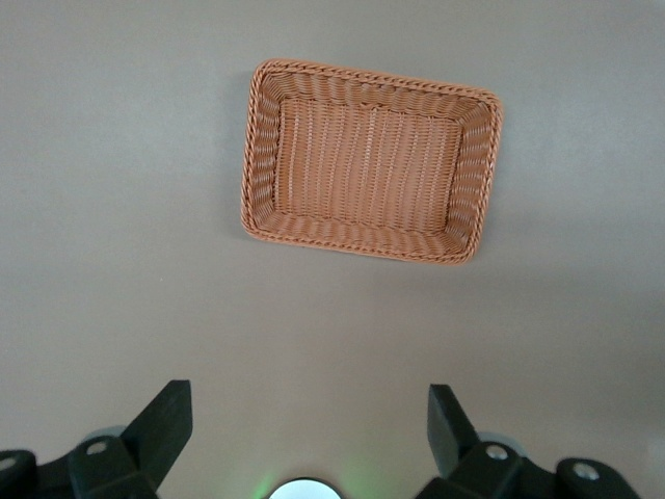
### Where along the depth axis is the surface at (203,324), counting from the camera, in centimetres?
67.1 cm

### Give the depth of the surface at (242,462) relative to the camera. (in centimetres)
72.5 cm

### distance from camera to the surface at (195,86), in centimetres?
59.6 cm

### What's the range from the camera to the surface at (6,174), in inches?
24.4 in

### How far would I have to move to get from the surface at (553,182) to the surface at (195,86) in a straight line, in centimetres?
56.8 cm

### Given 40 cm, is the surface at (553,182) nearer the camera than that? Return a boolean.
false

